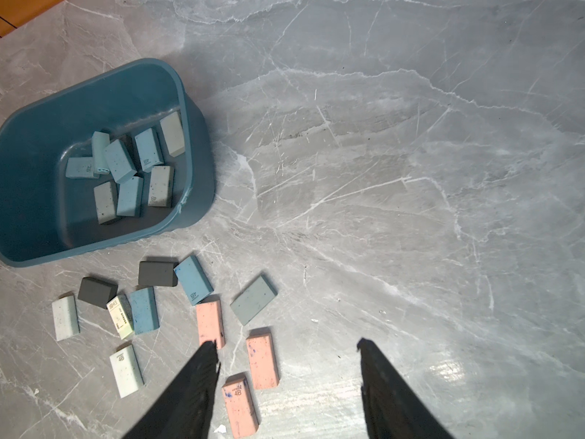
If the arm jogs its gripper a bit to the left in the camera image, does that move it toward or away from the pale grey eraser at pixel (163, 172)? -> toward
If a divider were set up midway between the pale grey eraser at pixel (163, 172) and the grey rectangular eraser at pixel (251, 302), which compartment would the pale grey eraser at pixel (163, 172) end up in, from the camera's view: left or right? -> left
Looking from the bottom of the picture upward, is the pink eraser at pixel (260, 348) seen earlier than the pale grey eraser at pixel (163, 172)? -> yes
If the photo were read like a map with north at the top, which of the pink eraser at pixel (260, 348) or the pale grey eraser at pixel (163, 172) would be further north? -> the pale grey eraser
